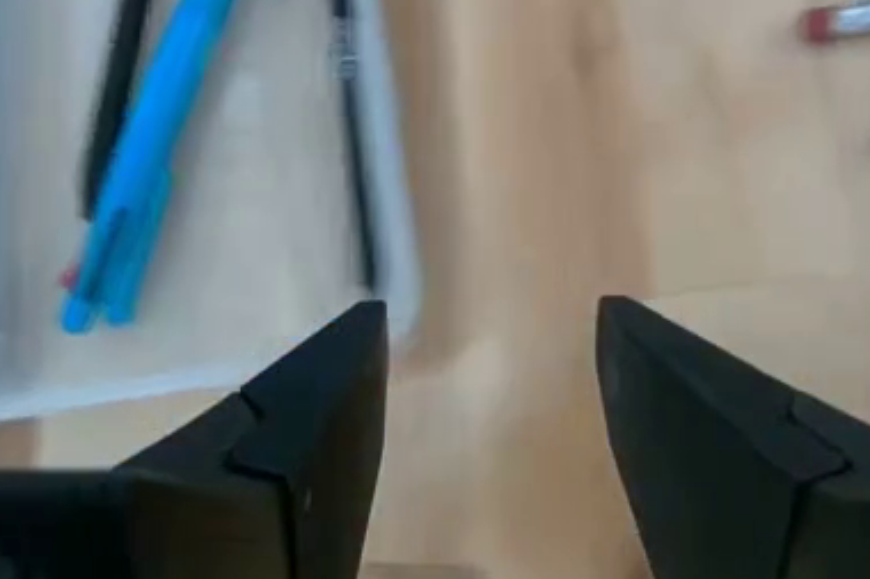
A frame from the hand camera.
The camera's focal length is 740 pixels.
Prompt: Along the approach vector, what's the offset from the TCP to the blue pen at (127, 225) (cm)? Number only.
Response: 9.0

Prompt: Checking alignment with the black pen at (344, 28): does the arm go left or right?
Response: left

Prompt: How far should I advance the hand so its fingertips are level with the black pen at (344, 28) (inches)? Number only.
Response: 4.7

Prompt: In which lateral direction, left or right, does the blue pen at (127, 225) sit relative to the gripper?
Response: left

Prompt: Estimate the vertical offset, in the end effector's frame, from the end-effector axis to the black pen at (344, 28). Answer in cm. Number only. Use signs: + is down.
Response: -3.1

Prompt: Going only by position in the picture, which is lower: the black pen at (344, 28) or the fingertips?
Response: the fingertips

